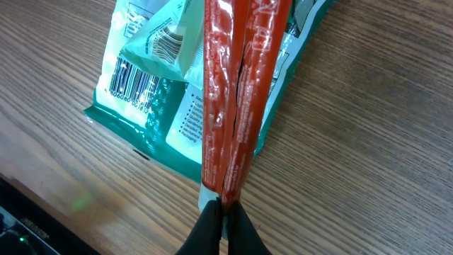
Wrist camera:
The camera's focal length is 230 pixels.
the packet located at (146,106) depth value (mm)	173
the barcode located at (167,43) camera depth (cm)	11
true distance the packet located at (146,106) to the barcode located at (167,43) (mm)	71
